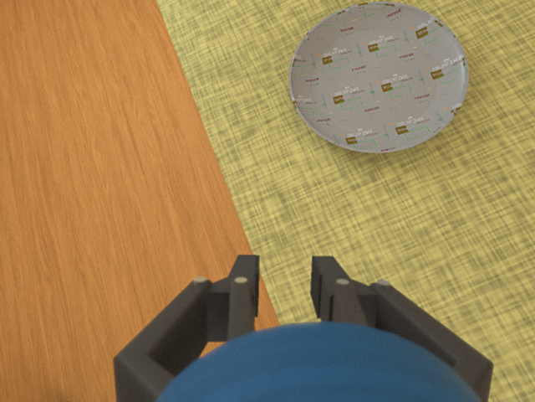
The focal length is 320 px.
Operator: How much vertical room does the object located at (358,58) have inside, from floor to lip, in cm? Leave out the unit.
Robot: 1.4
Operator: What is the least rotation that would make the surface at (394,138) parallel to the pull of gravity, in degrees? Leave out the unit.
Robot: 68
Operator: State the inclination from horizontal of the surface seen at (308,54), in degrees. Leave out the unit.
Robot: 25
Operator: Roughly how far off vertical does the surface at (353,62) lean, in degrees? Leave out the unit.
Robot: 90
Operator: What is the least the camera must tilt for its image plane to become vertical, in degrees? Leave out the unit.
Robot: 73
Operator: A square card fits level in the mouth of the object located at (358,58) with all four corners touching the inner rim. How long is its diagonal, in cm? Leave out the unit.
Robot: 20.8
